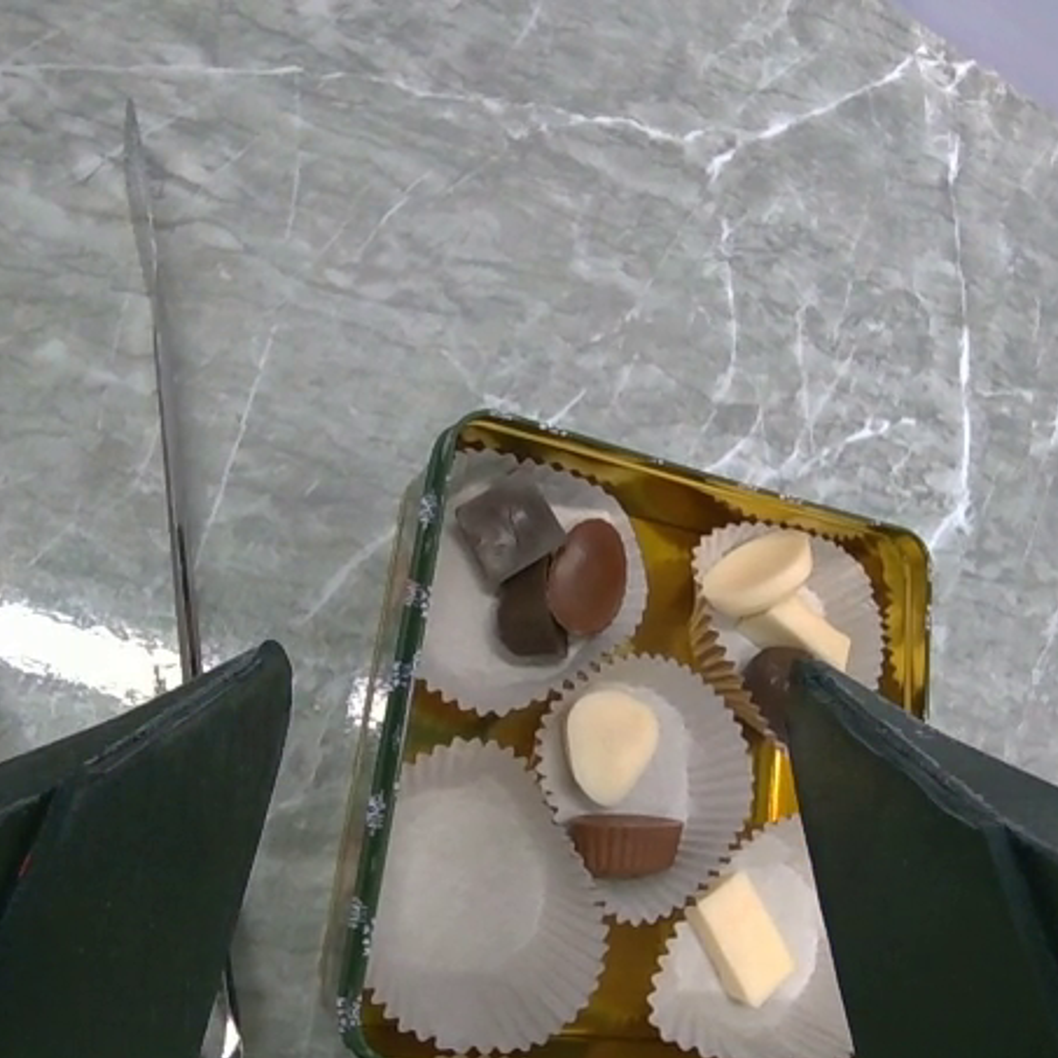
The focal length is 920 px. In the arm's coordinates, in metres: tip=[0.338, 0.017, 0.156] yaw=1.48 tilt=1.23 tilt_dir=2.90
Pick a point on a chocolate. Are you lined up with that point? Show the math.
Chocolate: pixel (510, 526)
Going straight down, the gripper lands at: (402, 740)
Offset right in the image ≈ 0.034 m
Offset up in the image ≈ 0.069 m
Image right, in the arm's axes = (cos(yaw), sin(yaw)) = (cos(1.48), sin(1.48)) = (0.091, 0.996)
Image up, in the arm's axes = (-sin(yaw), cos(yaw)) = (-0.996, 0.091)
Move = offset right × image right + offset up × image up = 0.034 × (0.091, 0.996) + 0.069 × (-0.996, 0.091) = (-0.066, 0.040) m
Goal = tip + move = (0.338, 0.017) + (-0.066, 0.040) = (0.272, 0.057) m
Length of the move = √((-0.066)² + 0.040²) = 0.077 m
Lined up (within 0.02 m)? 0.077 ≥ 0.02, so no
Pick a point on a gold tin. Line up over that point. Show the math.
Gold tin: pixel (676, 503)
Going straight down, the gripper lands at: (402, 740)
Offset right in the image ≈ 0.091 m
Offset up in the image ≈ 0.086 m
Image right, in the arm's axes = (cos(yaw), sin(yaw)) = (cos(1.48), sin(1.48)) = (0.091, 0.996)
Image up, in the arm's axes = (-sin(yaw), cos(yaw)) = (-0.996, 0.091)
Move = offset right × image right + offset up × image up = 0.091 × (0.091, 0.996) + 0.086 × (-0.996, 0.091) = (-0.077, 0.098) m
Goal = tip + move = (0.338, 0.017) + (-0.077, 0.098) = (0.261, 0.115) m
Length of the move = √((-0.077)² + 0.098²) = 0.125 m
Lined up to begin with (within 0.02 m)? 0.125 ≥ 0.02, so no
